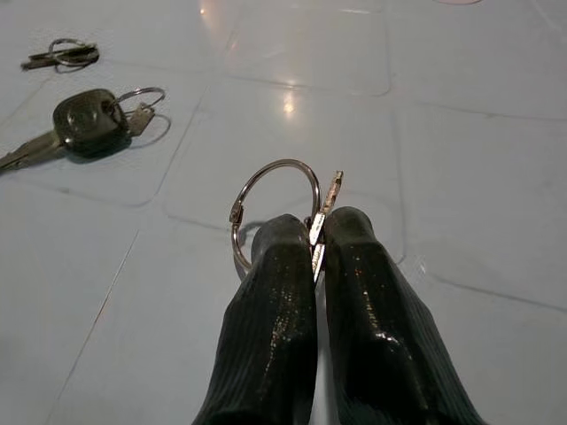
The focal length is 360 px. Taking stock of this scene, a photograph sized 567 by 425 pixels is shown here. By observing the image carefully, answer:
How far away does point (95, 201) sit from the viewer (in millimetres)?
160

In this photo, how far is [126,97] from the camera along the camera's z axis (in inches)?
8.27

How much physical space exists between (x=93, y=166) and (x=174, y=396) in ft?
0.385

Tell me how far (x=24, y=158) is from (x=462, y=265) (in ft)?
0.652

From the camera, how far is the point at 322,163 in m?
0.168

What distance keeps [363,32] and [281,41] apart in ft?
0.195

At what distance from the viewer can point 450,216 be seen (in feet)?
0.479

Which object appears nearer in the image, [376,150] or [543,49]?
[376,150]

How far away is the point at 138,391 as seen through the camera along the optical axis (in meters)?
0.108

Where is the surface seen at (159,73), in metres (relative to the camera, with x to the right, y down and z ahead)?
(-0.077, -0.085, 0.228)

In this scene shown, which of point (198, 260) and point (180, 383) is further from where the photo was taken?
point (198, 260)

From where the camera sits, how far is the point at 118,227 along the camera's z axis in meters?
0.150

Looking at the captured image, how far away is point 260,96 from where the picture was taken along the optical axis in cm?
20.8

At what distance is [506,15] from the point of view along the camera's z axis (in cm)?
26.6

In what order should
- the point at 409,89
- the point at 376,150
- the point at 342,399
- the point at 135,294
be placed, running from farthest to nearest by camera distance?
the point at 409,89 → the point at 376,150 → the point at 135,294 → the point at 342,399

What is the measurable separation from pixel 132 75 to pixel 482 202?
21.0cm

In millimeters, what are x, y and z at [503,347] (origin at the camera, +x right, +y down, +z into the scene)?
(69, 43, 112)
